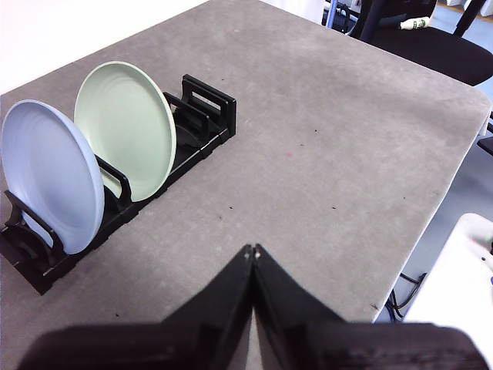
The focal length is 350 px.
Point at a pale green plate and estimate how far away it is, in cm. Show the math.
Pixel: (122, 115)
Opposite edges: (89, 73), (168, 172)
Size in pixels = √((168 − 89)² + (172 − 73)²) = 127 px
Real size ≈ 18.2 cm
Distance = focal length × real size ÷ size in pixels = 350 × 18.2 ÷ 127 = 50.2 cm
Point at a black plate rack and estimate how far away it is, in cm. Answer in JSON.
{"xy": [204, 115], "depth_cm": 57.6}
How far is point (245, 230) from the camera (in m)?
0.525
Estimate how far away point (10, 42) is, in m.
0.663
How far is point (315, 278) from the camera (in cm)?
48.2
